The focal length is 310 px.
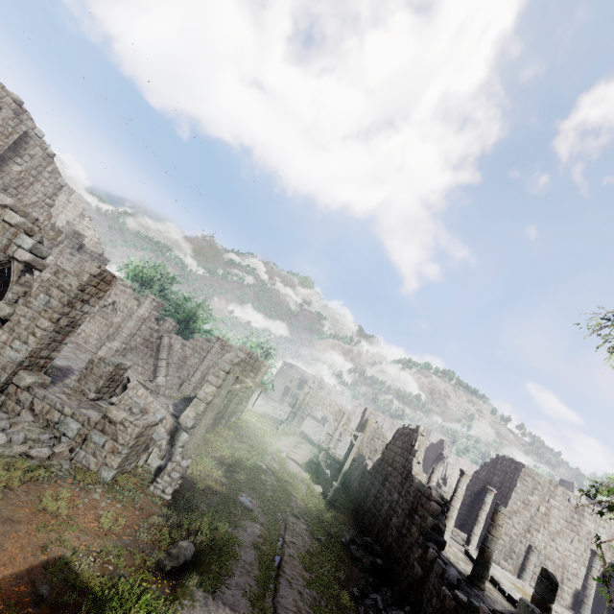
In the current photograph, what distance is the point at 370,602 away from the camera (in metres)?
10.5

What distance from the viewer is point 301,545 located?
12125 mm

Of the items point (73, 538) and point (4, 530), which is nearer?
point (4, 530)

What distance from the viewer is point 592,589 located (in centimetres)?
1825

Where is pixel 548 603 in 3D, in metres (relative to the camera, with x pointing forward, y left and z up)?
(9.64, -7.58, -9.32)

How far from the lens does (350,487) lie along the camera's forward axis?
25.3 m

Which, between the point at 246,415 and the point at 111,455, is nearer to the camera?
the point at 111,455

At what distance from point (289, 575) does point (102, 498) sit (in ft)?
20.4

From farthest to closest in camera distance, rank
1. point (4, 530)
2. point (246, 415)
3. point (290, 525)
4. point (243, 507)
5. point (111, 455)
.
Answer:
point (246, 415) > point (290, 525) > point (243, 507) > point (111, 455) > point (4, 530)

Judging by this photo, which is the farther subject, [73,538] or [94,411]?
[94,411]

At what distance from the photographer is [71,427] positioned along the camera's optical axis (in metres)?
9.80

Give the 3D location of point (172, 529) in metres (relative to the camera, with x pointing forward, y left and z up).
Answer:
(8.98, 3.94, -6.50)

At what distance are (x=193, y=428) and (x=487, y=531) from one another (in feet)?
48.0

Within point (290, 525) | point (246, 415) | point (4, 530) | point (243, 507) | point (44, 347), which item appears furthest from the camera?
point (246, 415)

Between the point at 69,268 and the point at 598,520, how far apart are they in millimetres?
45363

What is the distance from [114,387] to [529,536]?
2880 cm

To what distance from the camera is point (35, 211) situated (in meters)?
23.4

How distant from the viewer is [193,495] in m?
11.2

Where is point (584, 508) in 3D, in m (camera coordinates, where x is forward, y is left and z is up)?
(22.17, -20.06, -14.58)

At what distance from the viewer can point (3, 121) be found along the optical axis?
18797 mm

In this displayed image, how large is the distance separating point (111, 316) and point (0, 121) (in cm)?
1408

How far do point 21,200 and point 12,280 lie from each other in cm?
1632

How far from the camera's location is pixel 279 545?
11156 millimetres
